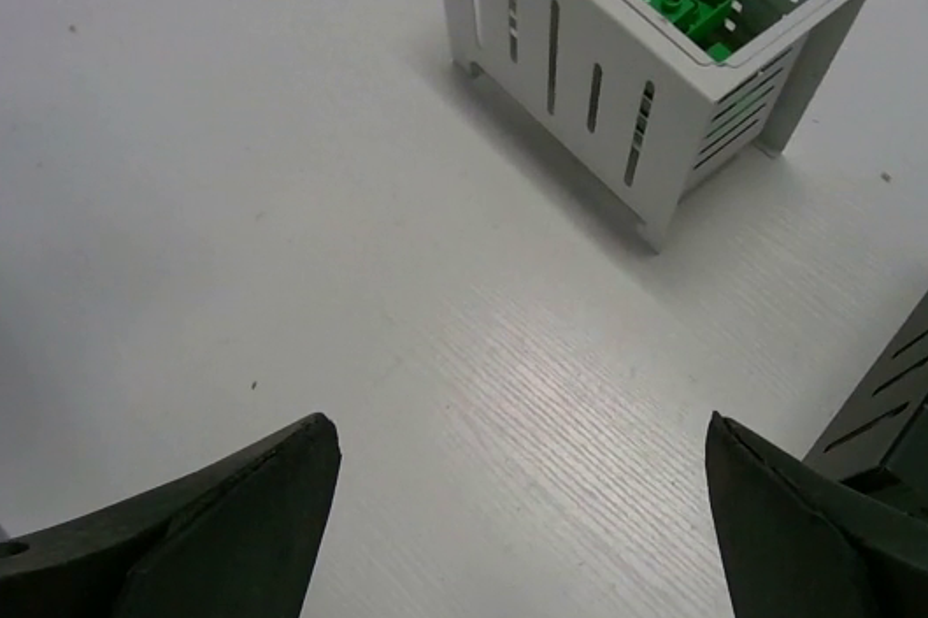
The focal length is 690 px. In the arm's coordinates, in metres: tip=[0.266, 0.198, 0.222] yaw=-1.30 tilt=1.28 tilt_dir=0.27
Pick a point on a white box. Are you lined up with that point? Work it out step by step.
White box: at (632, 95)
Going straight down, the gripper lands at: (531, 549)
Offset right in the picture: about 0.044 m
Offset up in the picture: about 0.189 m
Picture right, in the arm's axes = (cos(yaw), sin(yaw)) = (cos(-1.30), sin(-1.30)) = (0.267, -0.964)
Picture up, in the arm's axes = (-sin(yaw), cos(yaw)) = (0.964, 0.267)
Move = offset right * picture right + offset up * picture up = 0.044 * (0.267, -0.964) + 0.189 * (0.964, 0.267) = (0.194, 0.008) m
New position = tip + move = (0.266, 0.198) + (0.194, 0.008) = (0.460, 0.206) m
Length of the move = sqrt(0.194^2 + 0.008^2) = 0.194 m
Lined up (within 0.02 m)? 0.194 >= 0.02, so no
